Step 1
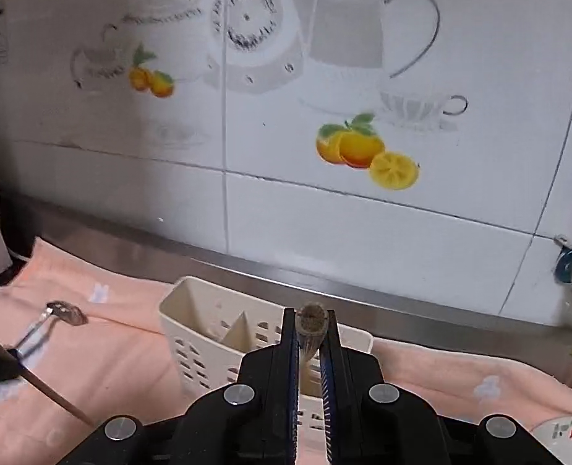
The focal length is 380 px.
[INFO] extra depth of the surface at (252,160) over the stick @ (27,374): 19 cm
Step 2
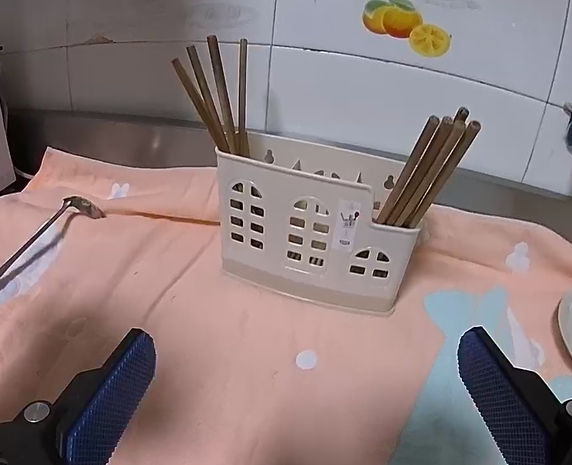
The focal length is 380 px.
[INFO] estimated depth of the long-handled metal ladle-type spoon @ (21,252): 37 cm
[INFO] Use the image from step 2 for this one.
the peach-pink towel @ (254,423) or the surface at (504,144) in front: the peach-pink towel @ (254,423)
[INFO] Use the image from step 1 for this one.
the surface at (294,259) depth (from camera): 43 cm
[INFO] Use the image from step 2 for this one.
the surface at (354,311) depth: 38 cm
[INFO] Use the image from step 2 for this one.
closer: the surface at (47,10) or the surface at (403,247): the surface at (403,247)
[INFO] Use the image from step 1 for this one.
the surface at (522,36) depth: 24 cm
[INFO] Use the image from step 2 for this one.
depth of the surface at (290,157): 38 cm
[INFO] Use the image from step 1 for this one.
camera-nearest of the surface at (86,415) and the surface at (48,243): the surface at (86,415)
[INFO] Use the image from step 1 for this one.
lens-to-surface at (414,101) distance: 30 cm
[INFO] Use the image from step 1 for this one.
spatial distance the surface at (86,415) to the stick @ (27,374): 21 cm
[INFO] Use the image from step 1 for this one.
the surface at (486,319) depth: 37 cm
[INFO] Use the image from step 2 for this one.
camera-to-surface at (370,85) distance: 40 cm
